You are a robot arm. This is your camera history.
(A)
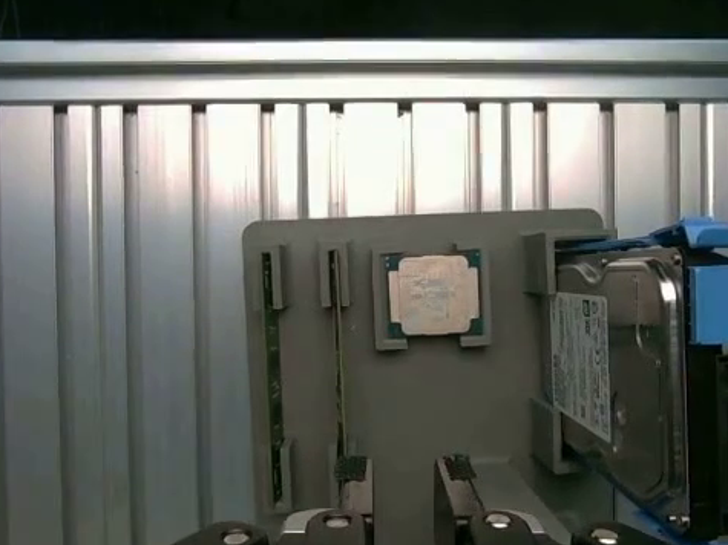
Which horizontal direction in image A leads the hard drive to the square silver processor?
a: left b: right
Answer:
a: left
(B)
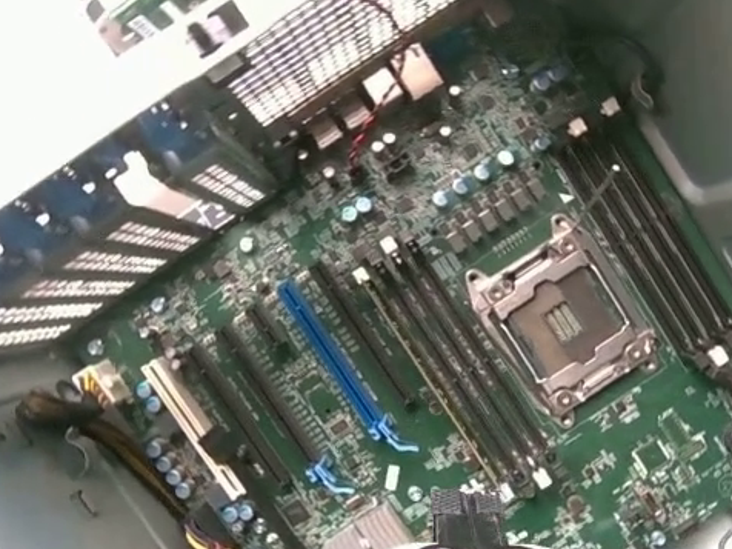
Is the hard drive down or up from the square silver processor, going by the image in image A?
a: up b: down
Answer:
b: down
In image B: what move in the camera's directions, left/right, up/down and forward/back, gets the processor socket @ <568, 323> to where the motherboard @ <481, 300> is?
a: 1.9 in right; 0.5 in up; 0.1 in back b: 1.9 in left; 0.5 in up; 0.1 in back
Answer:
b: 1.9 in left; 0.5 in up; 0.1 in back
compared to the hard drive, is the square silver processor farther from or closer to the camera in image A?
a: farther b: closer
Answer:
a: farther
